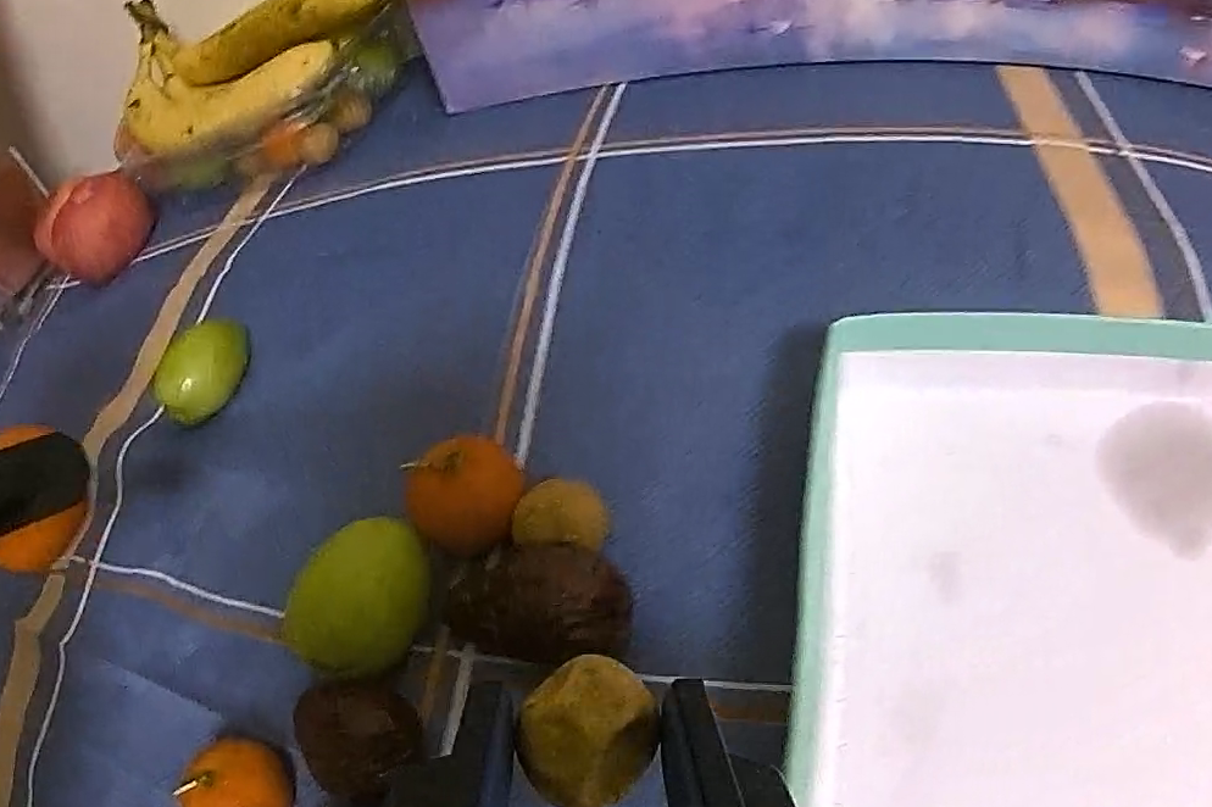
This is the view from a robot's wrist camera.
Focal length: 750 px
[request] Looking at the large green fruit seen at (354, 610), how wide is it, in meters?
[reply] approx. 0.039 meters
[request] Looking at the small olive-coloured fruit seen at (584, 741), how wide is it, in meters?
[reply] approx. 0.025 meters
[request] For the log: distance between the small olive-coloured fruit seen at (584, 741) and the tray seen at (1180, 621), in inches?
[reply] approx. 6.4 inches
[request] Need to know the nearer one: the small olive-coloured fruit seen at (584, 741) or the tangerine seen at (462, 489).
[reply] the small olive-coloured fruit
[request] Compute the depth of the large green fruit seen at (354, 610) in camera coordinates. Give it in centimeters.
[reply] approx. 19.9 centimeters
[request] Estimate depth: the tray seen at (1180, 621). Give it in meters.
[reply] approx. 0.150 meters
